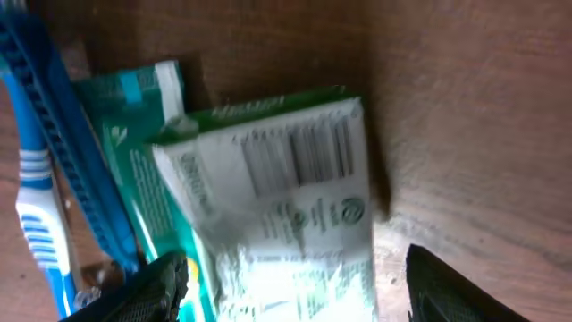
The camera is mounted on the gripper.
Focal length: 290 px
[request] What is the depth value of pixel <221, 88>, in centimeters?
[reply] Its depth is about 9.5 centimeters.
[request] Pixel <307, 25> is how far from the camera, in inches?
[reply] 3.5 inches from the camera.
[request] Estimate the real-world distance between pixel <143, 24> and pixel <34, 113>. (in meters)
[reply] ~0.042 meters
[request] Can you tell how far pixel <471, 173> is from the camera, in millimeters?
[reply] I'd say 103 millimeters.
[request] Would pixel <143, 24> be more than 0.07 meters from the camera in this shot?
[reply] yes
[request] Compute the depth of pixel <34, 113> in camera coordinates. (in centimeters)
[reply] 8.5 centimeters, roughly.
